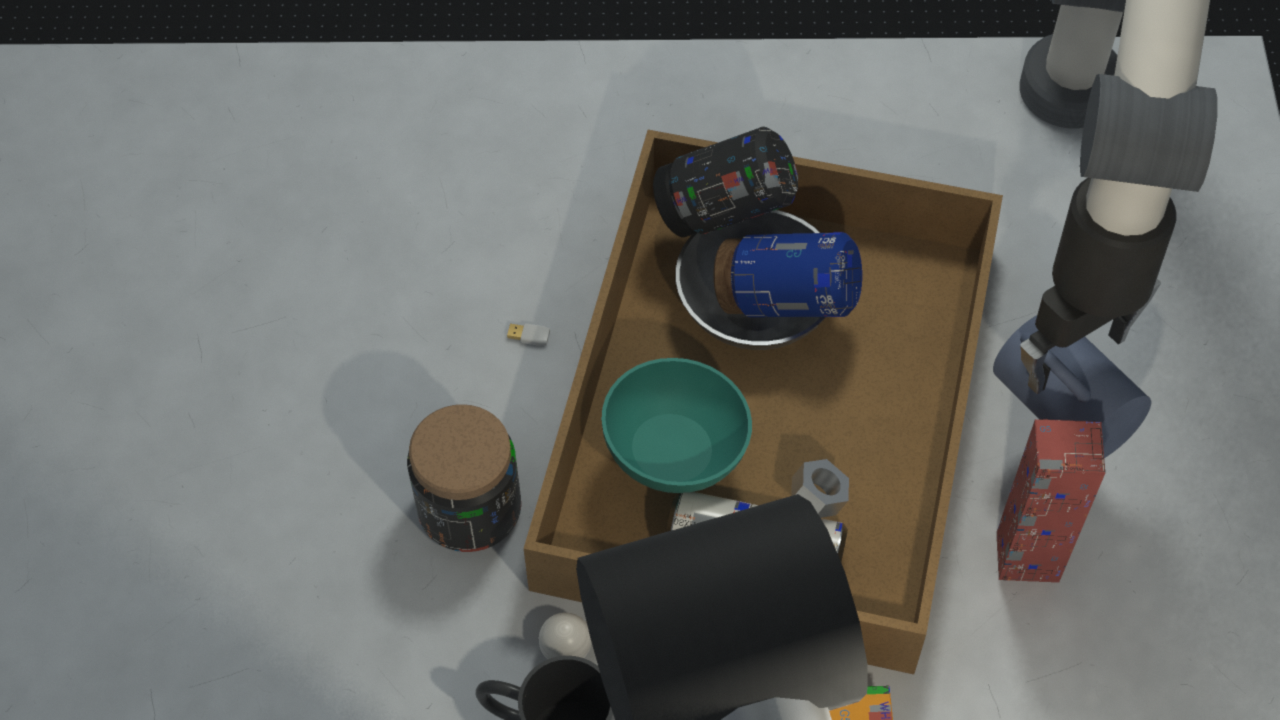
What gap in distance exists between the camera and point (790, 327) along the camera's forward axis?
1622 millimetres

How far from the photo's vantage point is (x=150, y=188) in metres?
1.711

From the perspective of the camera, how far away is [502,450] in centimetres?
145.9

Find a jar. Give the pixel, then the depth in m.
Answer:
(788, 275), 1.539 m

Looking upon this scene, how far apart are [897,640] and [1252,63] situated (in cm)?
69.4

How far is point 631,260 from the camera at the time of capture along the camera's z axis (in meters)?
1.655

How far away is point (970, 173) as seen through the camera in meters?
1.715

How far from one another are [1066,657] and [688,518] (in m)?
0.304

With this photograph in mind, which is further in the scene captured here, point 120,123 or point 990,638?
point 120,123

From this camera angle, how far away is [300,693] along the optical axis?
1.468 metres

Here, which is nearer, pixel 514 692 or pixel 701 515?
pixel 514 692

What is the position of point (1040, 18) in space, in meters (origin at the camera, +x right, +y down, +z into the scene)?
(0.605, -0.516, 2.962)

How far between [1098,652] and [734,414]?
1.081 ft

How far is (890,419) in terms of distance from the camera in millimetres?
1584

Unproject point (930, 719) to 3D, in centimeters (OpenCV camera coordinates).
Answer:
(21.6, 26.7, 145.5)

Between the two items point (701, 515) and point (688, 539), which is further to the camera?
point (701, 515)

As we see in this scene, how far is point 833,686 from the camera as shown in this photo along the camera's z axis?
33.99 inches

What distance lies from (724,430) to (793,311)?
0.365ft
